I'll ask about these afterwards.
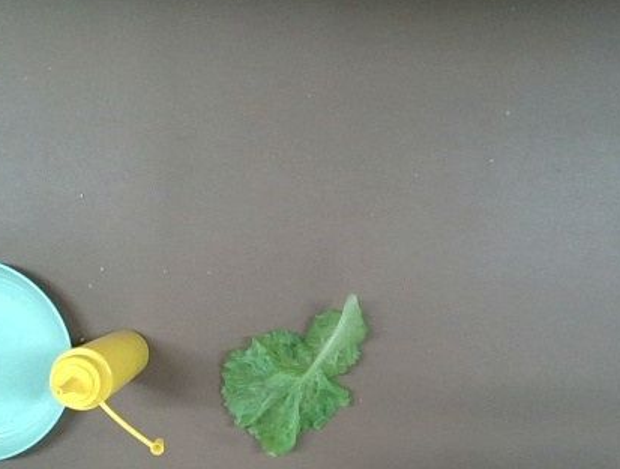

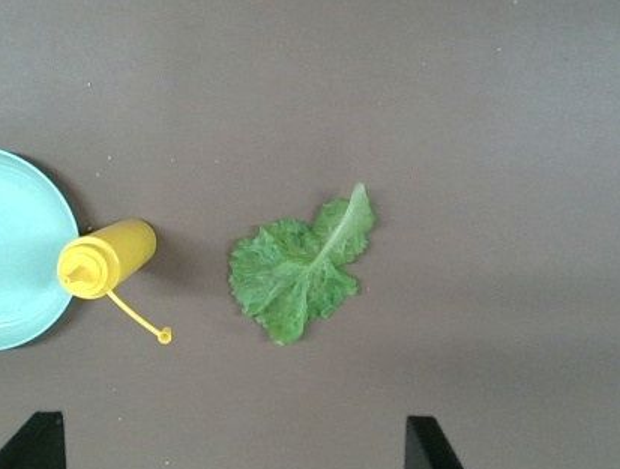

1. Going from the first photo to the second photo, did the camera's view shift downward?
Yes.
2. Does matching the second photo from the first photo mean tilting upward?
No.
